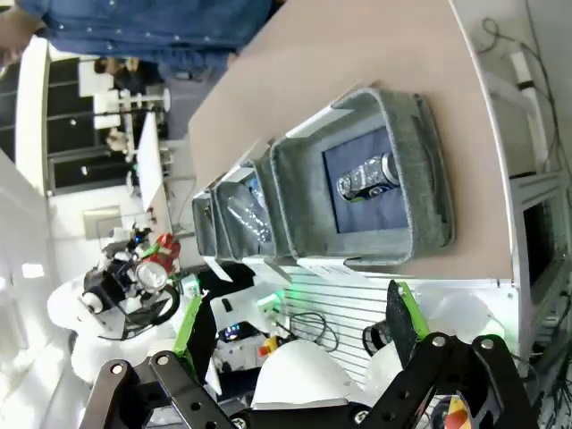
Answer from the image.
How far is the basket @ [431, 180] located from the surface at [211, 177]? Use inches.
About 37.5in.

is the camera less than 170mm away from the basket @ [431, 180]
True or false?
False.

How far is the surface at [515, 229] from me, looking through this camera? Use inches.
About 13.2in.

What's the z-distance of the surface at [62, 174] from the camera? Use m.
About 5.101m.

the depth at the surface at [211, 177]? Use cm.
About 120.0cm.

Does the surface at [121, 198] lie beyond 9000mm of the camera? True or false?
False.

